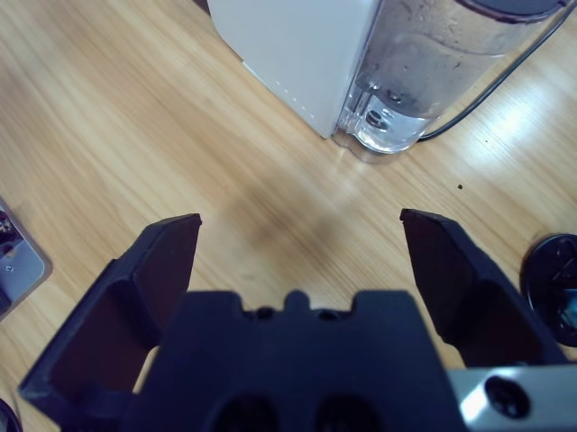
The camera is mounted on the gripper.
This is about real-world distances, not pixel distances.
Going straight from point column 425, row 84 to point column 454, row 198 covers 6in.
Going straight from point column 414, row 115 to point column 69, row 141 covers 12in.
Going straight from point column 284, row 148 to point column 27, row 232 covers 10in.
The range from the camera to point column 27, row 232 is 10in.
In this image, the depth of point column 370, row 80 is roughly 7in.
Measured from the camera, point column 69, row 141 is 10in away.
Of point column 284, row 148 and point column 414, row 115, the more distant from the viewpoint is point column 284, row 148.
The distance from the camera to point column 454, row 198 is 11in.
